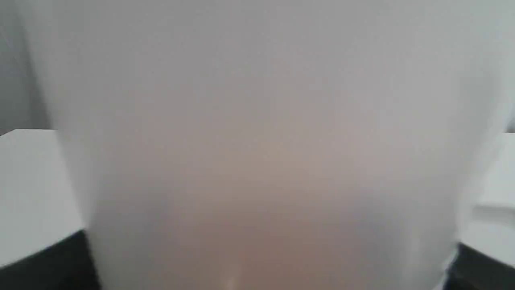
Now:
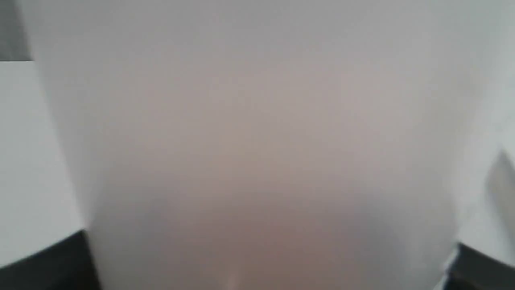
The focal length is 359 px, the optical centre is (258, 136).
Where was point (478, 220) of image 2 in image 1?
out of view
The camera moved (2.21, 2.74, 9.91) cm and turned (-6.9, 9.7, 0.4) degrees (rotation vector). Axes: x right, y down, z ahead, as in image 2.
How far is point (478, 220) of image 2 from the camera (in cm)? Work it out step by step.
Same point in image 1: out of view, so can't triangulate
Depth ≈ 20.2 cm
